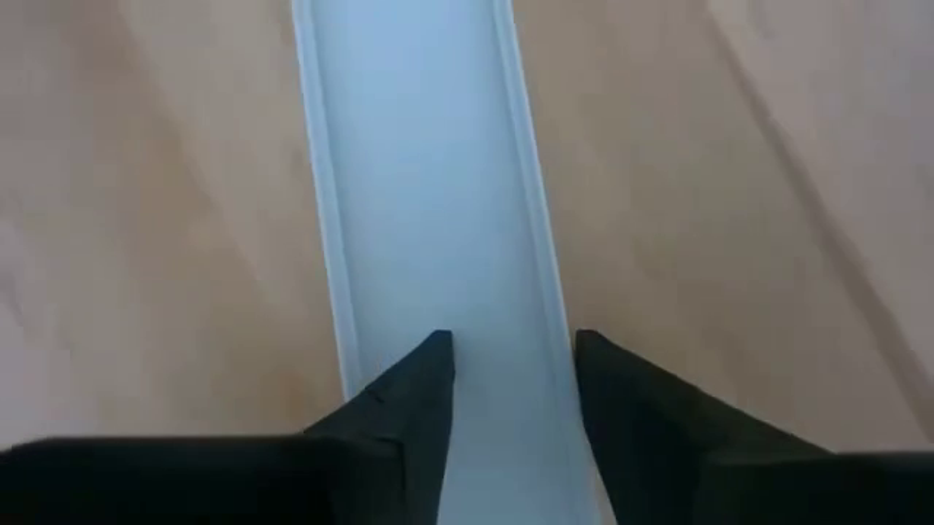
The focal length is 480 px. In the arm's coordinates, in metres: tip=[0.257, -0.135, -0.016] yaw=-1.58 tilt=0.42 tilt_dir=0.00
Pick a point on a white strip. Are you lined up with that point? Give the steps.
White strip: at (440, 250)
Spot straight below the gripper: (515, 344)
Offset right in the image ≈ -0.018 m
Offset up in the image ≈ 0.021 m
Image right, in the arm's axes = (cos(yaw), sin(yaw)) = (cos(-1.58), sin(-1.58)) = (-0.009, -1.000)
Image up, in the arm's axes = (-sin(yaw), cos(yaw)) = (1.000, -0.009)
Move = offset right × image right + offset up × image up = -0.018 × (-0.009, -1.000) + 0.021 × (1.000, -0.009) = (0.021, 0.018) m
New position = tip + move = (0.257, -0.135) + (0.021, 0.018) = (0.278, -0.117) m
Length of the move = √(0.021² + 0.018²) = 0.028 m
Lined up (within 0.02 m)? 0.028 ≥ 0.02, so no
